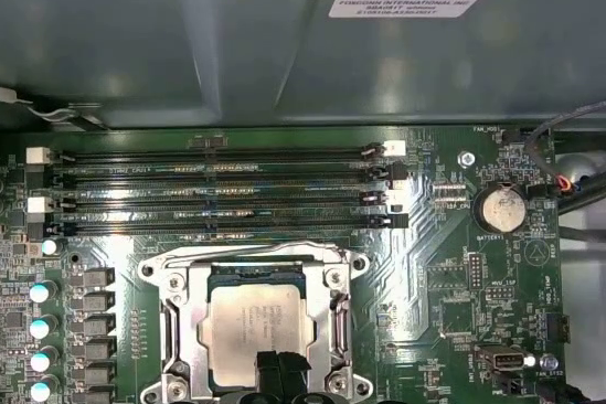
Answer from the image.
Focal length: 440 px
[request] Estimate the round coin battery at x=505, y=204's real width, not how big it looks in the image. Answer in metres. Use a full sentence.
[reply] Width-wise, the round coin battery at x=505, y=204 comes in at 0.024 m.
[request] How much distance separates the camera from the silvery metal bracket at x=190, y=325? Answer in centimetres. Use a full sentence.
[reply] From where the picture was taken, the silvery metal bracket at x=190, y=325 is about 18.7 cm away.
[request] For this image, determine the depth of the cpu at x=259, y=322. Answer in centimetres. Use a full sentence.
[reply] In camera coordinates, the cpu at x=259, y=322 has a depth of 18.7 cm.
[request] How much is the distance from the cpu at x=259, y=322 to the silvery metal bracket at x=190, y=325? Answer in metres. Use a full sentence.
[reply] The segment joining the cpu at x=259, y=322 and the silvery metal bracket at x=190, y=325 has a length of 0.030 m.
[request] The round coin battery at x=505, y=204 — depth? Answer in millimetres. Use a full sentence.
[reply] The range from the camera to the round coin battery at x=505, y=204 is 196 mm.
